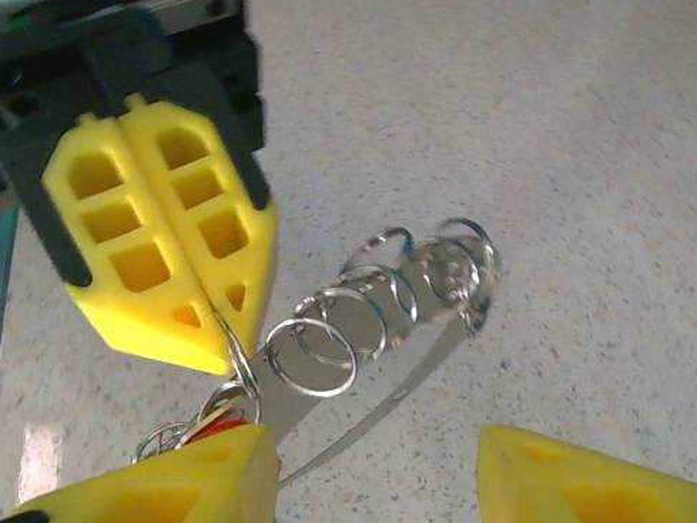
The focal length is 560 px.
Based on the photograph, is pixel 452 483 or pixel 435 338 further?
pixel 435 338

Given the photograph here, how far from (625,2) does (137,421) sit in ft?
2.13

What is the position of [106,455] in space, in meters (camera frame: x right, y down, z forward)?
(-0.122, 0.098, 0.287)

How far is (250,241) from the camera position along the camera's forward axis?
0.438ft

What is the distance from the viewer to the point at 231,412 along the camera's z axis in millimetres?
131

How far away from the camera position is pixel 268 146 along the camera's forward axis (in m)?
0.43

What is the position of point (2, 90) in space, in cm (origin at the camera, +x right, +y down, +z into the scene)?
(-8.1, -4.0, 13.0)

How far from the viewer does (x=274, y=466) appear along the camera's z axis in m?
0.09

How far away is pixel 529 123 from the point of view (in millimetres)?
467

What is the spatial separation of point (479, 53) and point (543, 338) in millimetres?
306

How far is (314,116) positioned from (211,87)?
325mm

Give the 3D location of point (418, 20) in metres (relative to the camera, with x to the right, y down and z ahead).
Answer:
(0.070, -0.243, 0.551)

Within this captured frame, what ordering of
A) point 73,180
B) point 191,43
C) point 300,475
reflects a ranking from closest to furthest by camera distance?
point 73,180, point 191,43, point 300,475

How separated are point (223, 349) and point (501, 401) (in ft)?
0.76

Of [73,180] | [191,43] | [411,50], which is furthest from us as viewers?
[411,50]

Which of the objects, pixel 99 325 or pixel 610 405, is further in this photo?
pixel 610 405

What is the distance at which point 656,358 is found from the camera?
341 millimetres

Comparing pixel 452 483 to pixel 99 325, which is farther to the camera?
pixel 452 483

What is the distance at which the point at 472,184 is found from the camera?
419 millimetres

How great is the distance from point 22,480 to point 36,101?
22.3 cm

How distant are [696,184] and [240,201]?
0.44 meters

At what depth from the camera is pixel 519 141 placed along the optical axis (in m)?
0.45

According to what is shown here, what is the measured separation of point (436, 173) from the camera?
0.42 m
